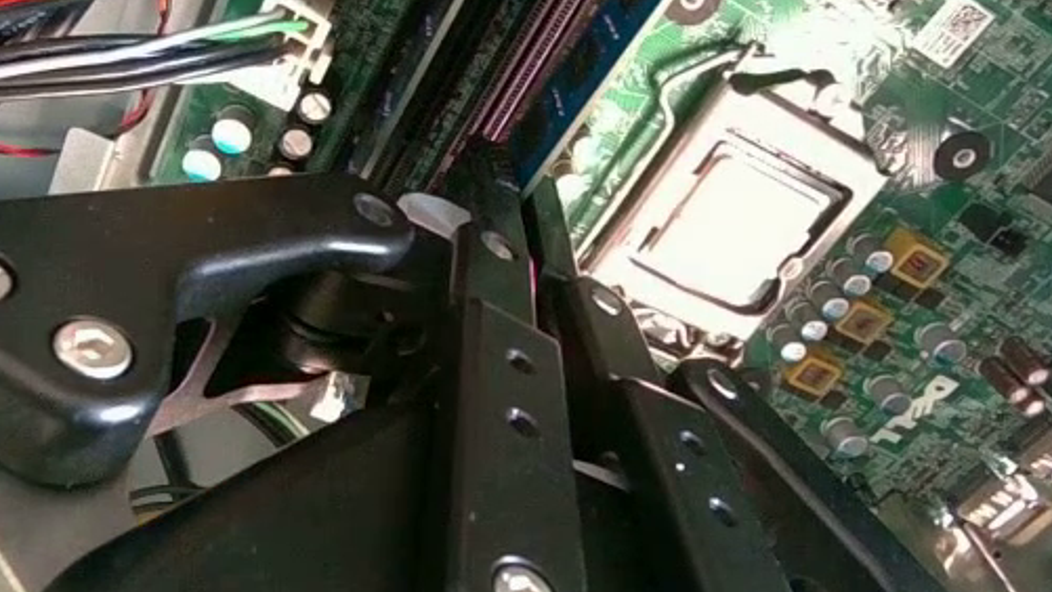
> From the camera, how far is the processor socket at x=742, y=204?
~18.1 centimeters
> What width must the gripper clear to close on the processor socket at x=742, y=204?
~5.4 centimeters
